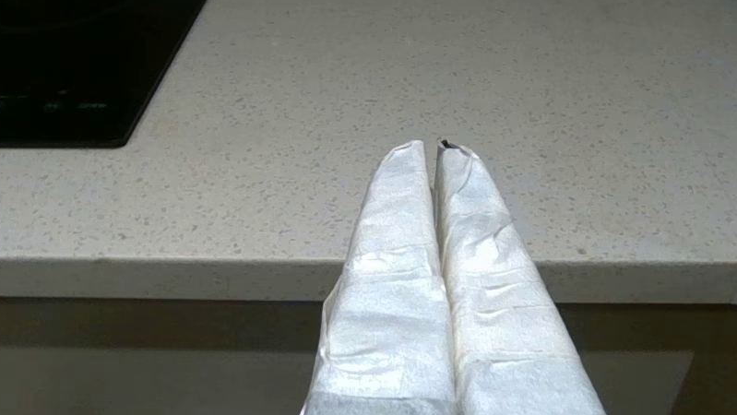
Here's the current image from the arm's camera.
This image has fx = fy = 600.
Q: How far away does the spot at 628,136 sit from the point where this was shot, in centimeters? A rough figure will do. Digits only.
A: 41
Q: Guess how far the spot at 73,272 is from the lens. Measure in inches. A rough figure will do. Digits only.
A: 14
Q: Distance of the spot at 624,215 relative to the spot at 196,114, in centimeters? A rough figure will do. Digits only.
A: 30
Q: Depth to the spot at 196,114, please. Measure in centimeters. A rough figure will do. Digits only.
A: 44
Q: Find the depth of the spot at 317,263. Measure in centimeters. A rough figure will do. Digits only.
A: 34
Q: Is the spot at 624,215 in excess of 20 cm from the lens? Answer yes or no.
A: Yes
